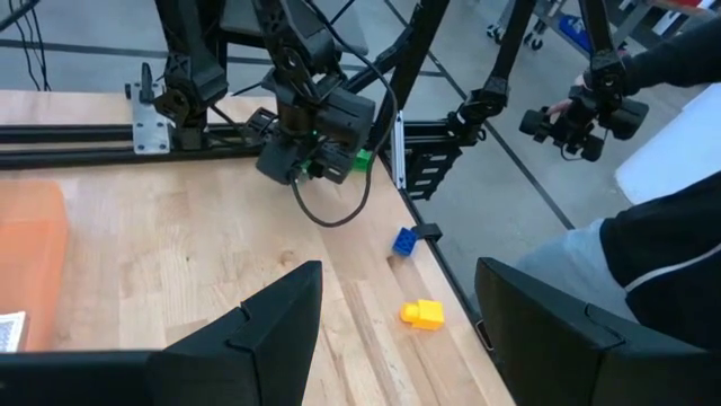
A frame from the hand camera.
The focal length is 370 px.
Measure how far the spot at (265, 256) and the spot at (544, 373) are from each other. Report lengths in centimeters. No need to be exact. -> ~50 cm.
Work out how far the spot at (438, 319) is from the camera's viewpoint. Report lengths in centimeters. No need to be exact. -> ~52 cm.
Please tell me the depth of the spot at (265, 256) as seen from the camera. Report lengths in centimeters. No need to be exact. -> ~54 cm.
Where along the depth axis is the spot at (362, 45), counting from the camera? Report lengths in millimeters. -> ~903 mm.
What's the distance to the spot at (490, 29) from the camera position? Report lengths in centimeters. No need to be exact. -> ~371 cm.
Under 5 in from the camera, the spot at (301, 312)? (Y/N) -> Y.
